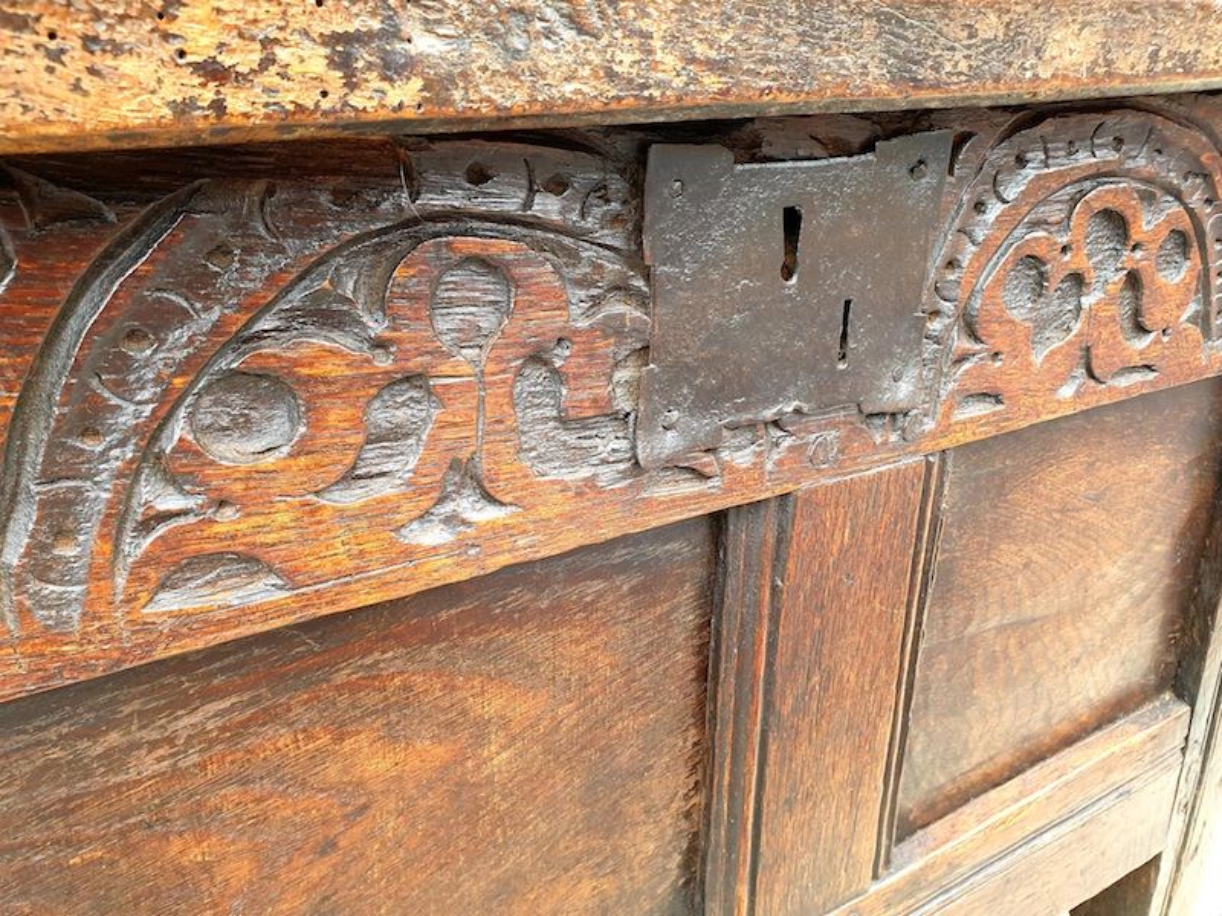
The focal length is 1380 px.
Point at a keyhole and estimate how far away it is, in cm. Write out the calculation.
Pixel: (790, 241)
Endpoints: (787, 281), (793, 206)
Size in the image = √((793 − 787)² + (281 − 206)²) = 75 px
True size ≈ 3.1 cm
Distance from the camera = focal length × true size ÷ size in the image = 1380 × 3.1 ÷ 75 = 57.0 cm
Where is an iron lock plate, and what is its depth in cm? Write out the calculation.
Pixel: (784, 287)
Endpoints: (637, 419), (949, 141)
Size in the image = √((949 − 637)² + (419 − 141)²) = 418 px
True size ≈ 17.2 cm
Distance from the camera = focal length × true size ÷ size in the image = 1380 × 17.2 ÷ 418 = 56.8 cm
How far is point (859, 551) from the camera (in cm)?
67.3
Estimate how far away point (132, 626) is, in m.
0.477
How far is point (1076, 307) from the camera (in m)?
0.690
